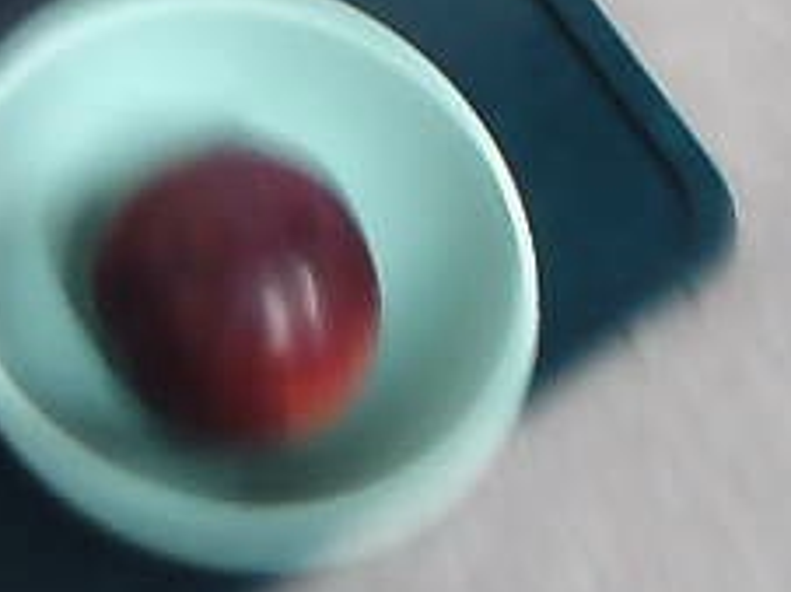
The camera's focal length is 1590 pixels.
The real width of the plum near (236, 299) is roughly 2.3 in.
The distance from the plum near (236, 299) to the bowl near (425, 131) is 2.5 in.
